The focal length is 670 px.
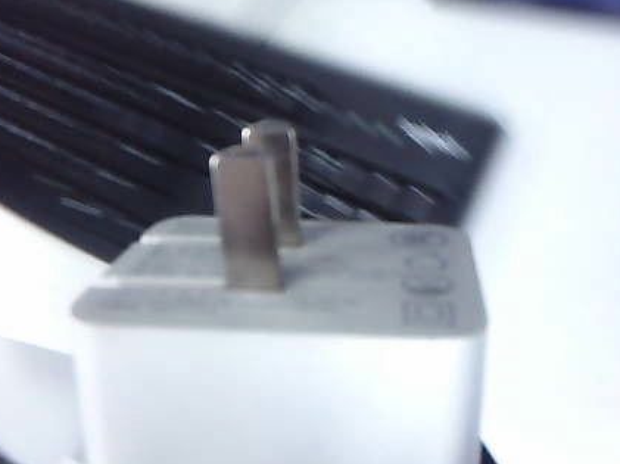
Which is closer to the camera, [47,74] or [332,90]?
[332,90]

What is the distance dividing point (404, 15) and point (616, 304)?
18.0cm

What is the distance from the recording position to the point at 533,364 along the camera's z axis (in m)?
0.302

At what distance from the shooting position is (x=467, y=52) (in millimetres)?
330

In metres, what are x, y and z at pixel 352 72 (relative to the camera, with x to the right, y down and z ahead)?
(0.023, -0.087, 0.360)

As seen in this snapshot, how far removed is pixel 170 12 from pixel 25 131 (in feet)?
0.402

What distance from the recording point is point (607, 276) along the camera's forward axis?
0.952 ft

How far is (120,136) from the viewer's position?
0.409 metres

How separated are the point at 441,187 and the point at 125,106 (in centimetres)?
20.5

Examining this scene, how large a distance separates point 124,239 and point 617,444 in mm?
279

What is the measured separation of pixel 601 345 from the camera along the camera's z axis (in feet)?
0.948

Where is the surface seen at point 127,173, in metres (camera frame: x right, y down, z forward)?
(-0.107, -0.035, 0.404)

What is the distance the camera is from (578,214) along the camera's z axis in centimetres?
29.8

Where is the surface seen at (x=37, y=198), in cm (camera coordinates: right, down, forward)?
(-17.1, -2.2, 43.9)

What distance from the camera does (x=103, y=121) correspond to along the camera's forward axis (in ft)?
1.367

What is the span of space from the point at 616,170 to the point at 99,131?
296 mm

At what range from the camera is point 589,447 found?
0.950 feet

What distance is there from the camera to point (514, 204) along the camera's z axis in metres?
0.311

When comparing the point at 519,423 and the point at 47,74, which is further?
the point at 47,74

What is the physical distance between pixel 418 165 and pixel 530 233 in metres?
0.061
